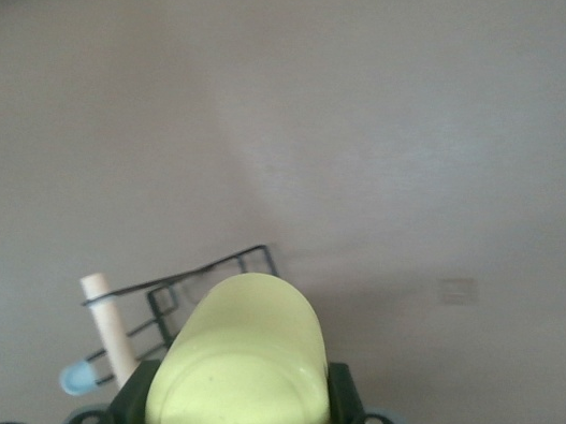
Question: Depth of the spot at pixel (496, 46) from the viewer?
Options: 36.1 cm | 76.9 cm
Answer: 36.1 cm

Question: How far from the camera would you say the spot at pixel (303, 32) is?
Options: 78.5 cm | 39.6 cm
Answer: 39.6 cm

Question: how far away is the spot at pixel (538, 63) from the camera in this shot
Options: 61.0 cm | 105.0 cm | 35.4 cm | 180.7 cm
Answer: 35.4 cm

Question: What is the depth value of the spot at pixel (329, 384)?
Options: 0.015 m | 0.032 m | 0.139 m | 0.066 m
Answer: 0.139 m

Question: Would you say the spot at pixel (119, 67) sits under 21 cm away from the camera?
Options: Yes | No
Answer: No

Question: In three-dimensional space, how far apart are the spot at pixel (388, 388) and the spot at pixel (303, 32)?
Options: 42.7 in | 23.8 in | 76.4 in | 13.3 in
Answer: 13.3 in

